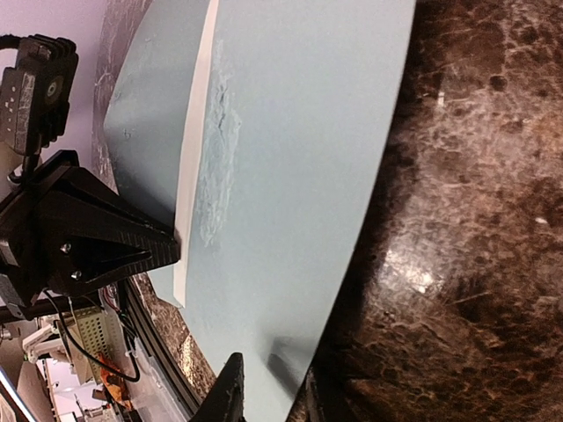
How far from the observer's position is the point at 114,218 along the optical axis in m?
0.14

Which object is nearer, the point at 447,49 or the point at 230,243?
the point at 447,49

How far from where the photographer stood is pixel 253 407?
0.12 metres

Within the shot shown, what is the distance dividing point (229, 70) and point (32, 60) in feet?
0.27

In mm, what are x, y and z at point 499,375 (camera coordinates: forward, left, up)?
(48, -51, -37)

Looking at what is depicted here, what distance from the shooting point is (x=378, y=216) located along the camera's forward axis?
0.07 meters

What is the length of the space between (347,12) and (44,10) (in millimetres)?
565

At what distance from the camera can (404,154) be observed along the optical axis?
6.3 cm

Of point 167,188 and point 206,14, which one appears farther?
point 167,188

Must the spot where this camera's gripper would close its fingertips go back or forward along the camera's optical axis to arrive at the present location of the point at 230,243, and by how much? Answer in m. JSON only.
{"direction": "forward", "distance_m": 0.022}

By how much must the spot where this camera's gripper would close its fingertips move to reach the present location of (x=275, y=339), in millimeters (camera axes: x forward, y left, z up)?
(7, 0, 6)

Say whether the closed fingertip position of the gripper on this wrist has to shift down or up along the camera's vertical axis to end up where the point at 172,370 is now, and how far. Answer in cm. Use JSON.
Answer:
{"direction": "down", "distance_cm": 8.7}

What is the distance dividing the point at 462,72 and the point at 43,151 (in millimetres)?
597

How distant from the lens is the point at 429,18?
0.05 metres

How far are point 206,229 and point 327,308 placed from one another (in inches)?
2.69

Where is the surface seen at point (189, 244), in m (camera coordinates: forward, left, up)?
(0.146, 0.042, -0.017)

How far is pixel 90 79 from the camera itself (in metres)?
0.43

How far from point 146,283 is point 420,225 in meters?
0.24

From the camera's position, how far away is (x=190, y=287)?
0.502 feet

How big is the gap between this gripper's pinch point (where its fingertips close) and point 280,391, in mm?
21

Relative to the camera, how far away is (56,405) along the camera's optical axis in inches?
89.34

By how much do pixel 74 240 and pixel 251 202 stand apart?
0.361 ft

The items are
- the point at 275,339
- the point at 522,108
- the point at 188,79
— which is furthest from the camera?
the point at 188,79

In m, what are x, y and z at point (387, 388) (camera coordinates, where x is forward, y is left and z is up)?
(0.071, -0.032, -0.050)

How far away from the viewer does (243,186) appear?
0.10 m

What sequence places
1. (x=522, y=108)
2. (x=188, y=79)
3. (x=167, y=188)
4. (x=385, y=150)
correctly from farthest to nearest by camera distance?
(x=167, y=188)
(x=188, y=79)
(x=385, y=150)
(x=522, y=108)

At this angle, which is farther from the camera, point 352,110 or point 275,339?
point 275,339
